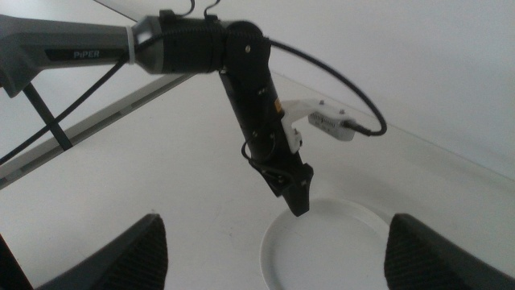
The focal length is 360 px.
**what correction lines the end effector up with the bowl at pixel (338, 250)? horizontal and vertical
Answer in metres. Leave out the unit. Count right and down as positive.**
(+0.106, +0.234)

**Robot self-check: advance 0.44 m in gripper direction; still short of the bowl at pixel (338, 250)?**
No

